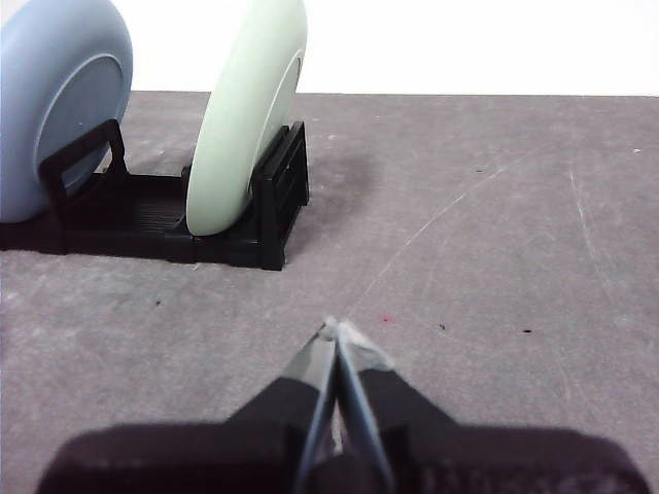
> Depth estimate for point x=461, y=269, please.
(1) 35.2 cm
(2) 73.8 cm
1
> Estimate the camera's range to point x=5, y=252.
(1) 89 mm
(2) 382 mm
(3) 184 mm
2
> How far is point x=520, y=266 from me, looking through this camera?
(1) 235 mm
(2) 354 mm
2
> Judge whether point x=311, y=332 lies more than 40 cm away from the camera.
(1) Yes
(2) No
2
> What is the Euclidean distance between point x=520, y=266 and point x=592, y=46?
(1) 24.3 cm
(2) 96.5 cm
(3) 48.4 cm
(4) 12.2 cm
3
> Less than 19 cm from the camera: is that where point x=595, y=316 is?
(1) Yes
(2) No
2
